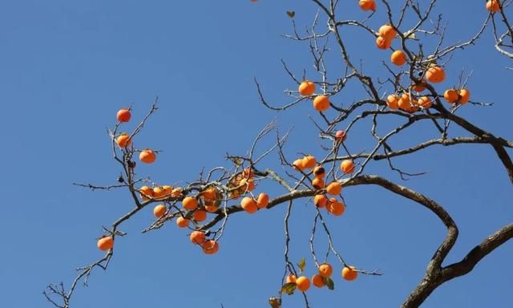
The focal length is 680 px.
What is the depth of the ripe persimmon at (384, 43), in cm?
410.5
